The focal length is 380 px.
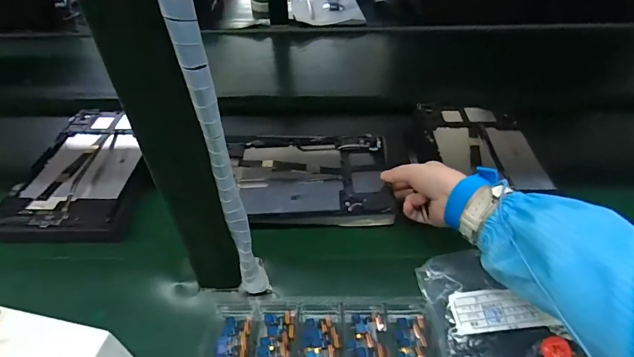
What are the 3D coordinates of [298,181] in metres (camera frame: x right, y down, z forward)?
(-0.024, 0.004, 0.489)

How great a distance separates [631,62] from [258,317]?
1.03 meters

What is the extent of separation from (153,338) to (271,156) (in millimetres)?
266

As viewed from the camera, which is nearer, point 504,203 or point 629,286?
point 629,286

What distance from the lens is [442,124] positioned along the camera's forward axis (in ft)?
1.90

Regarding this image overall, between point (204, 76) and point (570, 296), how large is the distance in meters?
0.29

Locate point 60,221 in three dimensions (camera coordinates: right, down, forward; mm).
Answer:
(-302, 50, 447)

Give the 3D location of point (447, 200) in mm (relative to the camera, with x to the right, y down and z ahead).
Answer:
(126, 21, 367)

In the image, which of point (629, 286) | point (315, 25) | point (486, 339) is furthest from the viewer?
point (315, 25)

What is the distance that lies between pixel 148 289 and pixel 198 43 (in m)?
0.28

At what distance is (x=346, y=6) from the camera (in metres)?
0.94

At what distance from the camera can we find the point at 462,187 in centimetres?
36.4

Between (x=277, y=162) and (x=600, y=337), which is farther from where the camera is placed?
(x=277, y=162)

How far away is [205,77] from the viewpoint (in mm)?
230

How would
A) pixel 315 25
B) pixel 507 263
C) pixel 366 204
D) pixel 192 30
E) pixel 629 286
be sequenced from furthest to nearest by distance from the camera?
1. pixel 315 25
2. pixel 366 204
3. pixel 507 263
4. pixel 629 286
5. pixel 192 30

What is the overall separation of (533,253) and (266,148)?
0.36m

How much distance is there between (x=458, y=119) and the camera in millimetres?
583

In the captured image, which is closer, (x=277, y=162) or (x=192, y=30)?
(x=192, y=30)

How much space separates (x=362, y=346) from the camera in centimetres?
35.1

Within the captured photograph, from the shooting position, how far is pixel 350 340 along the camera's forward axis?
13.98 inches

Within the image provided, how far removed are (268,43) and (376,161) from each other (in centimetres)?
51.3

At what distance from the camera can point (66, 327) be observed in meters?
0.26

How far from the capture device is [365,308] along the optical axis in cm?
37.3
